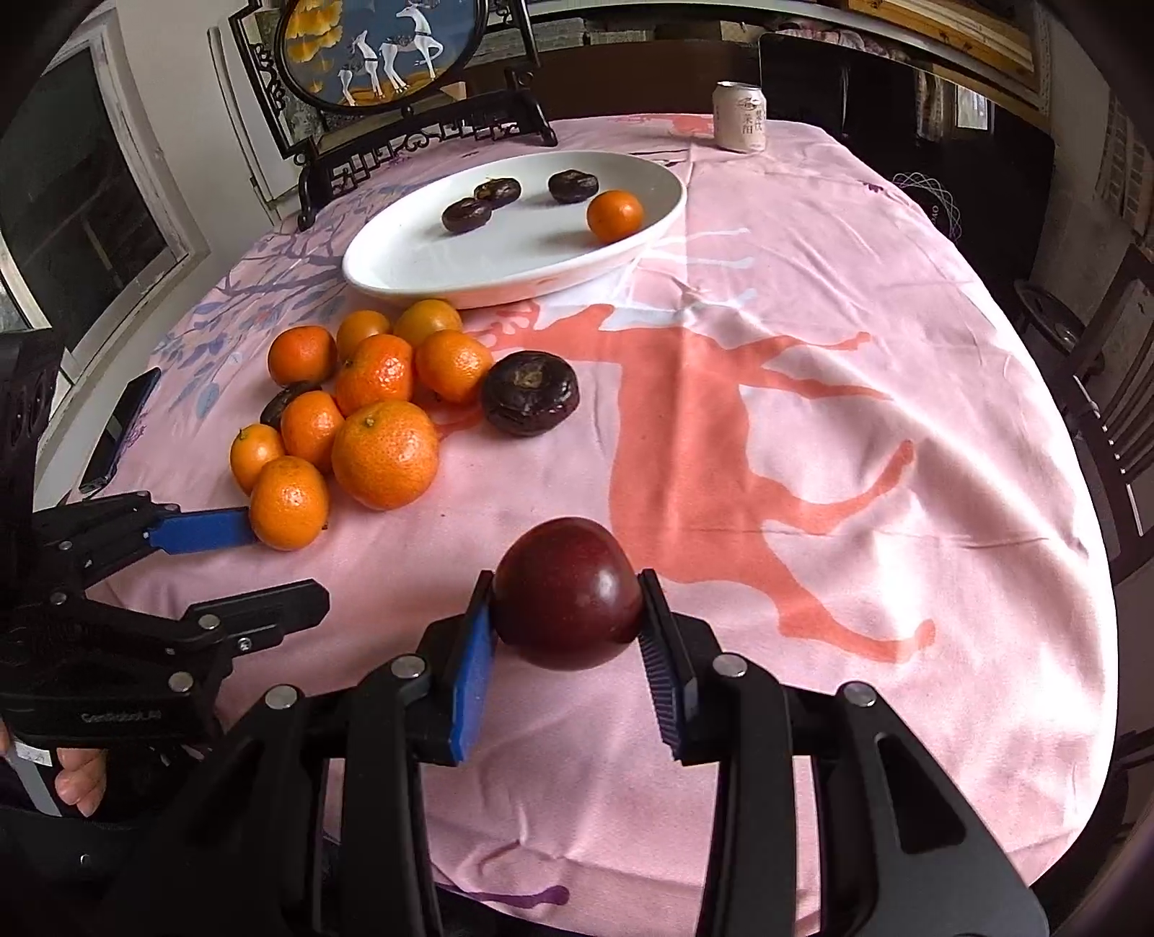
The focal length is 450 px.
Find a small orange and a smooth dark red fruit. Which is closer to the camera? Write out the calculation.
Small orange: pixel (454, 362), depth ~ 18.5 cm
Smooth dark red fruit: pixel (567, 593), depth ~ 9.6 cm
Depths: 9.6 < 18.5
Closer to the camera: smooth dark red fruit
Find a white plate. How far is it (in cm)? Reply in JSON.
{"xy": [534, 249], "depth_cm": 27.6}
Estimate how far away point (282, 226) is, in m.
0.518
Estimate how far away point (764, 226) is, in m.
0.268
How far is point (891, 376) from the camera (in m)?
0.172
